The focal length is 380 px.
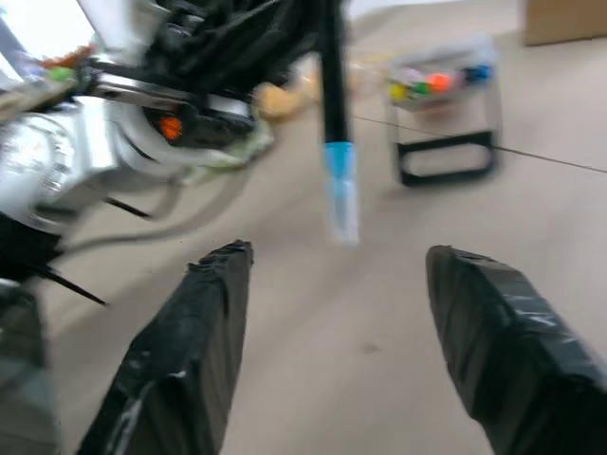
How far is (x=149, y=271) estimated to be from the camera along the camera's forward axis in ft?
1.13

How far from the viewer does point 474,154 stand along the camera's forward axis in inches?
12.11

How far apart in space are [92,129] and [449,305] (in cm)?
21.9

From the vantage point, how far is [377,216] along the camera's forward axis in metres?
0.30

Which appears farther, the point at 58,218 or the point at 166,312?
the point at 58,218

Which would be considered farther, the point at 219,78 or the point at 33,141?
the point at 33,141

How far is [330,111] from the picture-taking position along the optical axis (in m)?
0.14

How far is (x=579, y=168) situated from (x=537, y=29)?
231 mm

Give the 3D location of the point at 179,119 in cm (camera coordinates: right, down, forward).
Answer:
(-5.4, -4.9, 17.0)

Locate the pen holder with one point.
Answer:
(446, 114)

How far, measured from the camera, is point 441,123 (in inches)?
14.10

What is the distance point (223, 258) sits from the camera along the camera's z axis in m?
0.09

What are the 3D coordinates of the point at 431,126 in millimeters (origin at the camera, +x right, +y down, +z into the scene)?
(128, -98, 361)

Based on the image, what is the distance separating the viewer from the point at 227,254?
8.9 centimetres

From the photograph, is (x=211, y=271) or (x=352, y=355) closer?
(x=211, y=271)

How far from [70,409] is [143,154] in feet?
0.62

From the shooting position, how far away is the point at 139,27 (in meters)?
0.17

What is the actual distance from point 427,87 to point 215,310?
0.27 metres
